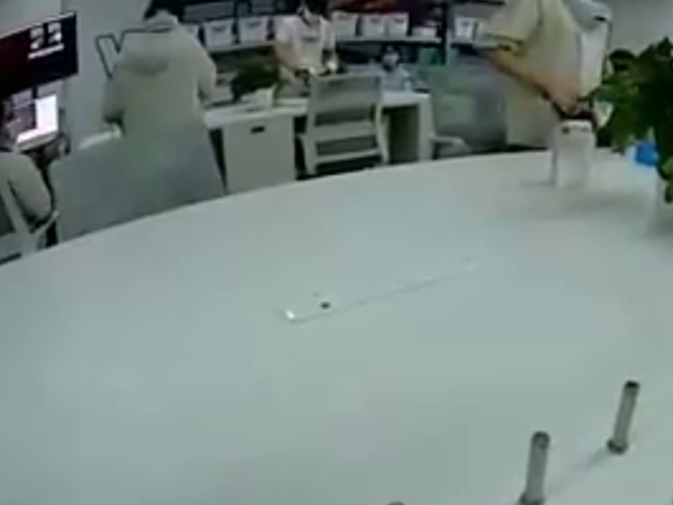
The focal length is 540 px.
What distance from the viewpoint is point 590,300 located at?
22.41 inches

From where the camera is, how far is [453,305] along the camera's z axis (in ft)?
1.905

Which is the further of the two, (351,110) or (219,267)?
(351,110)

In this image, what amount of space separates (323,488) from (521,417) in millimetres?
167

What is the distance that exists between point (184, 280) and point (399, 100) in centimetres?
271.8

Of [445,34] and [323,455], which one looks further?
[445,34]

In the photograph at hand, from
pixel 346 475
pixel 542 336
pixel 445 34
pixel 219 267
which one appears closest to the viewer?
pixel 346 475

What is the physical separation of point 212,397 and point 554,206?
0.727 m

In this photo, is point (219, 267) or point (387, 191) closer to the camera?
point (219, 267)

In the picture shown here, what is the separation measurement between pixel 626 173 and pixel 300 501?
1218 mm

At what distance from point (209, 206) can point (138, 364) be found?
604 mm

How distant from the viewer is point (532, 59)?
155.7 cm

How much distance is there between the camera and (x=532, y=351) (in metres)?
0.478

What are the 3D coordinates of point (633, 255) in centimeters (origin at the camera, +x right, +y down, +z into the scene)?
(42.6, -0.8, 69.7)

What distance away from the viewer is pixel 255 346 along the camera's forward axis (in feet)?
1.780

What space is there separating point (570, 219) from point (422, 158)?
82.95 inches

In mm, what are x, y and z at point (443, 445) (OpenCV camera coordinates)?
(76, 142, 373)

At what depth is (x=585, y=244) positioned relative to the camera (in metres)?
0.740

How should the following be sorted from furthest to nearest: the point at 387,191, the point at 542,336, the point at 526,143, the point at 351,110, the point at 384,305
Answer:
the point at 351,110
the point at 526,143
the point at 387,191
the point at 384,305
the point at 542,336

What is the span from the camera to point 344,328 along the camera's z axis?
558 mm

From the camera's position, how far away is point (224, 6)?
206.24 inches

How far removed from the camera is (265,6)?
17.593ft

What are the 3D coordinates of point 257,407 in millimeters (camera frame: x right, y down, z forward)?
(-71, 127, 444)
